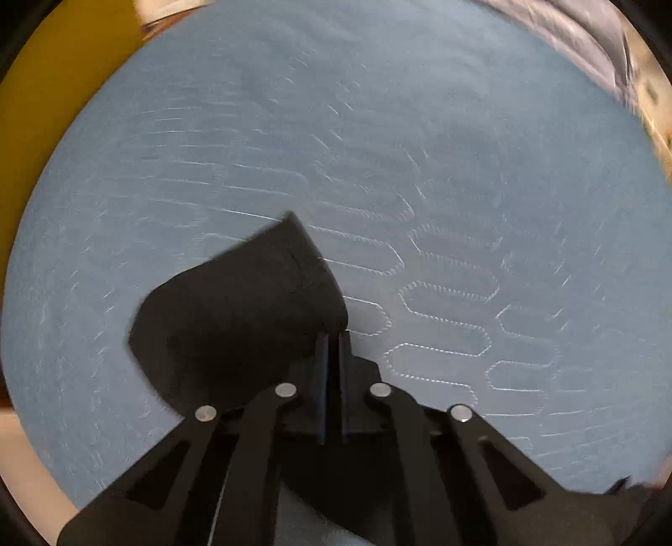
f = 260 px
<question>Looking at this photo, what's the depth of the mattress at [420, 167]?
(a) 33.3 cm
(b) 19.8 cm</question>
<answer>(b)</answer>
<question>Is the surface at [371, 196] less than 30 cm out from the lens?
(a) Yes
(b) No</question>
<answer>(a)</answer>
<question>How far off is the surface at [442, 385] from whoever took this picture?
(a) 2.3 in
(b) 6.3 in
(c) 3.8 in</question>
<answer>(b)</answer>
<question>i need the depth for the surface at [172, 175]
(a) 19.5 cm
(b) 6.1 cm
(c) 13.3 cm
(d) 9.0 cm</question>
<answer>(a)</answer>
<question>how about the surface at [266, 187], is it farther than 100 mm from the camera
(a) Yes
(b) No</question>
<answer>(a)</answer>
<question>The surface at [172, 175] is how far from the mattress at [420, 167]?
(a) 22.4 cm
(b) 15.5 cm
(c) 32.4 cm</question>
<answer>(a)</answer>
